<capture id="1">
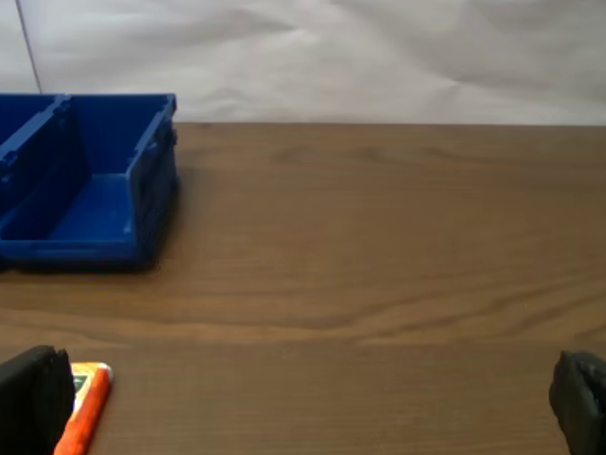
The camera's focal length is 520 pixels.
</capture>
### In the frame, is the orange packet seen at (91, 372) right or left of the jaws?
Left

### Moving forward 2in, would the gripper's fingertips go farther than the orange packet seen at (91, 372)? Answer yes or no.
No

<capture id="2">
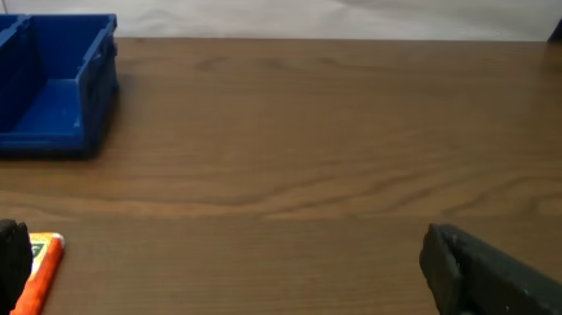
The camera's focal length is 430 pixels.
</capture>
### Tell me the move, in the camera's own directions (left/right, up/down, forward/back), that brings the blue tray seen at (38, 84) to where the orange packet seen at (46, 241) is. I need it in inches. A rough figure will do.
4in right, 4in down, 7in back

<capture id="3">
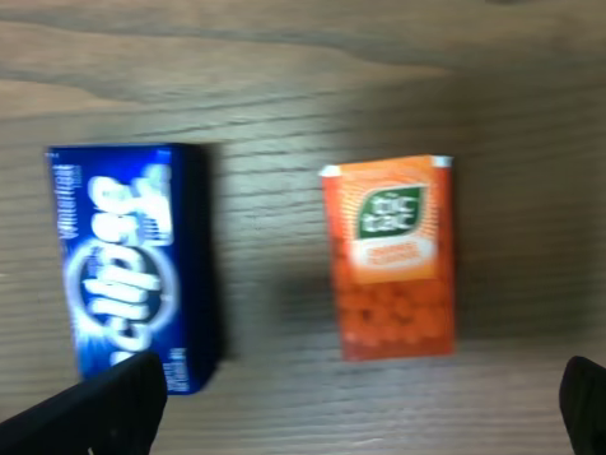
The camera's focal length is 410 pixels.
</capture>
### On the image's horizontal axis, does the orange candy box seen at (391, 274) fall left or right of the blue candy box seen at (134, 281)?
Right

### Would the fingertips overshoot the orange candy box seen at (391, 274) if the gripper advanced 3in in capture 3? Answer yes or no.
Yes

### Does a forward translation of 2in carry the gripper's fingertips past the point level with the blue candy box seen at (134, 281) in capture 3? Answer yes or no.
Yes

